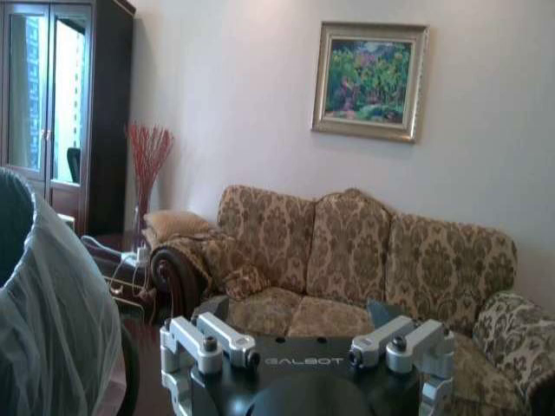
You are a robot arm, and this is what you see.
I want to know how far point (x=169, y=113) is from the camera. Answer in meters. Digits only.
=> 2.66
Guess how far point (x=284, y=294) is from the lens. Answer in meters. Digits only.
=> 1.90
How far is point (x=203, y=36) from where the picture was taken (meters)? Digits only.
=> 2.55
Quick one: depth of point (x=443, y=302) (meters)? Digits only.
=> 1.79
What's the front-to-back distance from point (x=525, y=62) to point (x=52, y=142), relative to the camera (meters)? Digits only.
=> 0.51
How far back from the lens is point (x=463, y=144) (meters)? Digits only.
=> 2.08
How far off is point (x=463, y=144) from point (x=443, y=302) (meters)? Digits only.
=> 0.92
